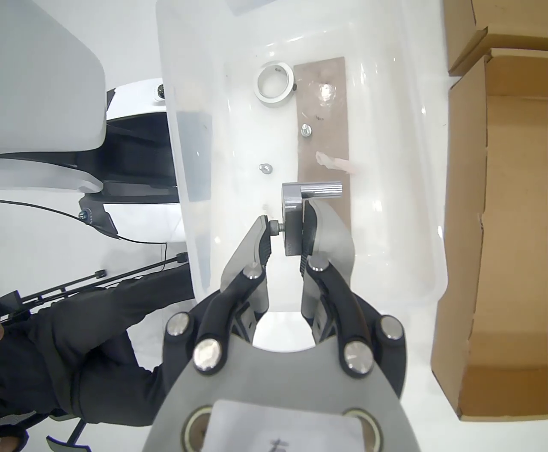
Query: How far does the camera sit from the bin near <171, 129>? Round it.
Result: About 17cm
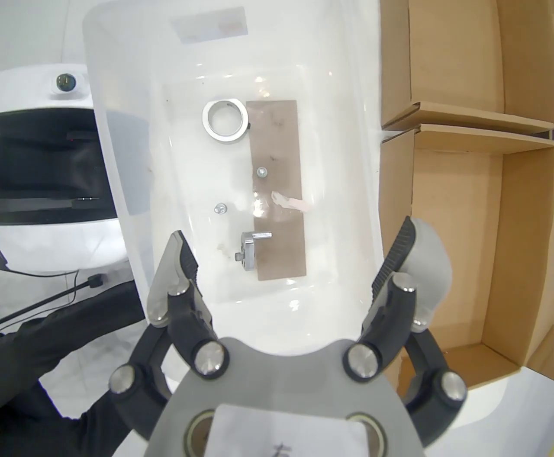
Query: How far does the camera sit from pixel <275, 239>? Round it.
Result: About 26cm
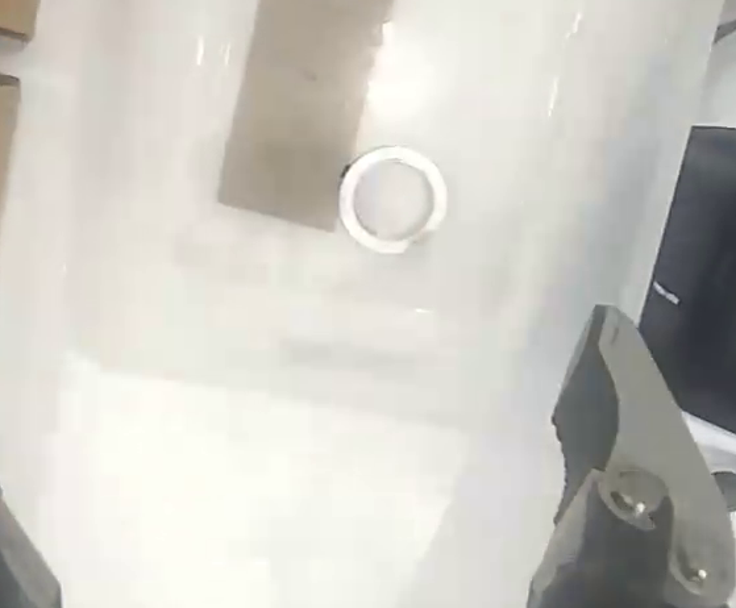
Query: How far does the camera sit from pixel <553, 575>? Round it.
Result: About 8cm
